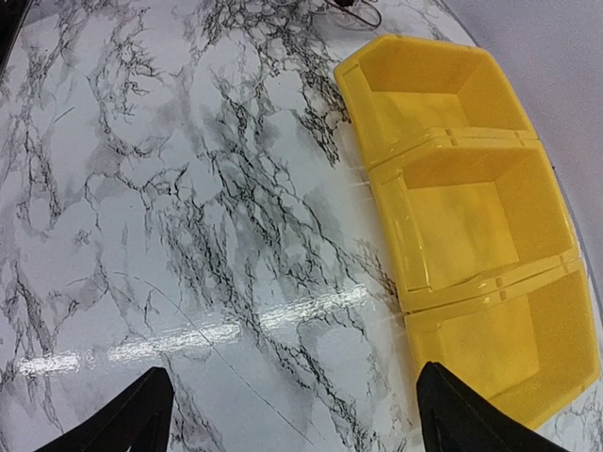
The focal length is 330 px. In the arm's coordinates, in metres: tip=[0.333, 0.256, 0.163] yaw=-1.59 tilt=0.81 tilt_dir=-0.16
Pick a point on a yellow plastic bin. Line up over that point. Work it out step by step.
Yellow plastic bin: at (474, 216)
Spot straight below the gripper: (267, 357)
Gap right in the picture ≈ 0.206 m
Gap up in the picture ≈ 0.123 m
Picture right, in the arm's axes = (cos(yaw), sin(yaw)) = (cos(-1.59), sin(-1.59)) = (-0.019, -1.000)
Picture up, in the arm's axes = (-sin(yaw), cos(yaw)) = (1.000, -0.019)
Move = gap right × picture right + gap up × picture up = 0.206 × (-0.019, -1.000) + 0.123 × (1.000, -0.019) = (0.119, -0.208) m
New position = tip + move = (0.333, 0.256) + (0.119, -0.208) = (0.452, 0.048) m
Length of the move = √(0.119² + (-0.208)²) = 0.240 m
Lined up before the move (within 0.02 m)? 0.240 ≥ 0.02, so no
